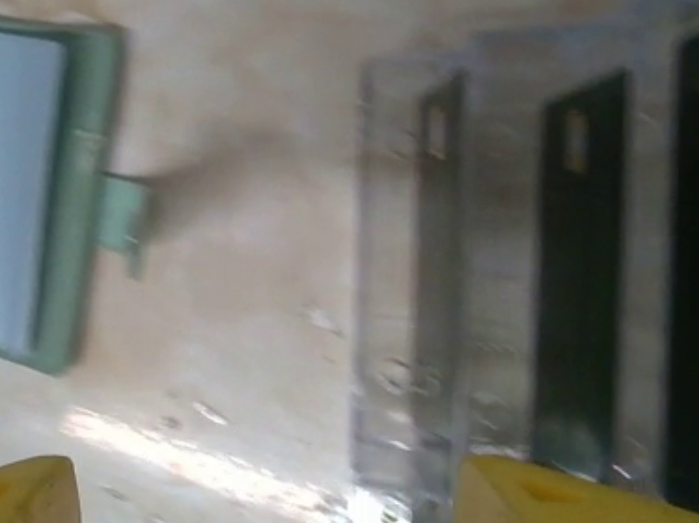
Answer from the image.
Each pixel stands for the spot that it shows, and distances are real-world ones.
How far is it from pixel column 520, row 41 over to pixel column 321, row 177? Answer: 0.062 metres
Depth estimate for pixel column 321, row 177, please. Answer: 0.201 metres
At what distance from the camera does pixel column 237, row 270 appear? Answer: 0.208 metres
Tell me if pixel column 520, row 41 is nearer to the camera than 0.4 metres. Write 1 for yes and 0 for no. Answer: 1
distance from camera to pixel column 25, row 358? Answer: 0.221 metres
How far does the camera sit from pixel column 411, row 462? Answer: 0.203 metres
Tell me the distance from the camera to pixel column 81, row 287. Answer: 0.215 metres
Tell me if pixel column 440, row 466 is beyond 0.095 metres from the camera. Write 1 for yes and 0 for no. Answer: 1
